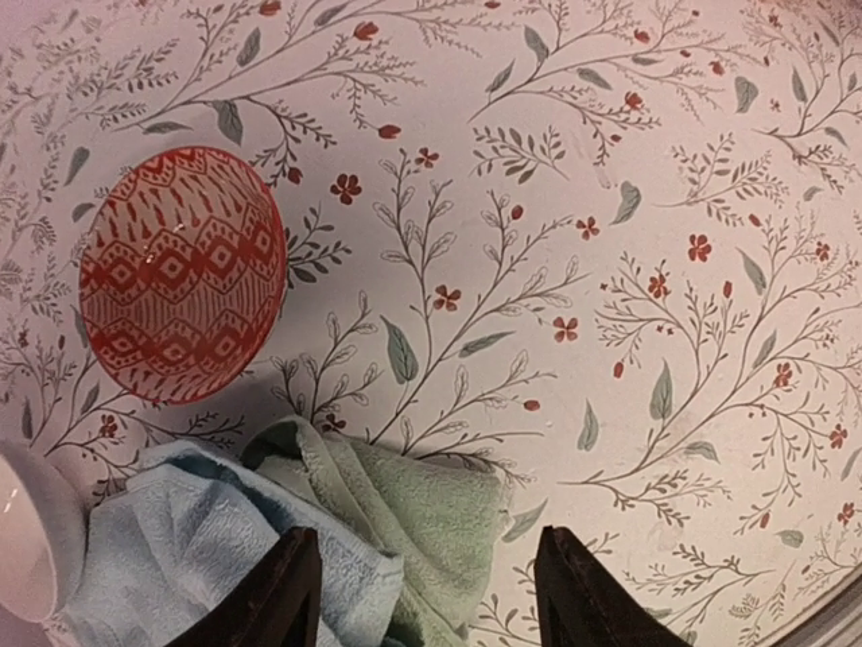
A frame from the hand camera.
**If the next step is grabbing the thick lip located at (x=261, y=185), which way, left or right in the camera image, should the gripper head?**
left

**Where would the red patterned bowl located at (x=183, y=263) land, bottom or top, once the image is given a quarter-turn clockwise?**
top

